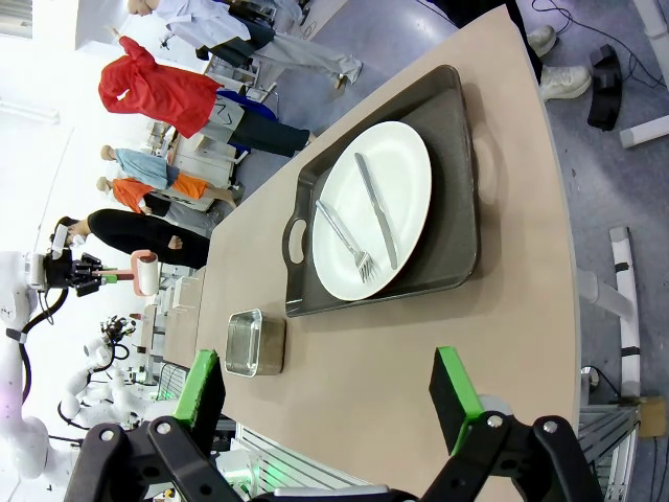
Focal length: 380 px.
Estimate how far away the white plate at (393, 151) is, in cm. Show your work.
Real span ~ 25.2 cm
Edges: (342, 298), (401, 123)
Span in the image = sqrt((401 - 342)**2 + (298 - 123)**2) = 185 px
Distance from the camera = focal length * real span / span in the image = 380 * 25.2 / 185 = 51.8 cm
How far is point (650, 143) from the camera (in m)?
0.887
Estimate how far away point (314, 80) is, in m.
3.190
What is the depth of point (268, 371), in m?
0.649
